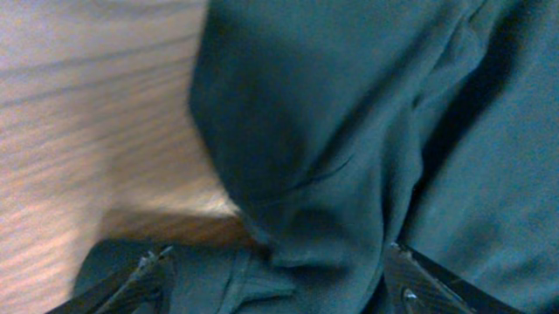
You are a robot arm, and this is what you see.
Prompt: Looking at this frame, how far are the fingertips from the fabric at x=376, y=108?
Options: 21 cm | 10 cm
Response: 10 cm

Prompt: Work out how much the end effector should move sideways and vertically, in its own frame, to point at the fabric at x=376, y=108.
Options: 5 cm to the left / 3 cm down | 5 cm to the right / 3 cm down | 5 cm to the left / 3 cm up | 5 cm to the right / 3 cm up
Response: 5 cm to the right / 3 cm up

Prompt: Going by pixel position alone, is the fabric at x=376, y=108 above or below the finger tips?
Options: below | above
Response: above

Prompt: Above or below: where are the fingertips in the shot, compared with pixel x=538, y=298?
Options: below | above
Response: above

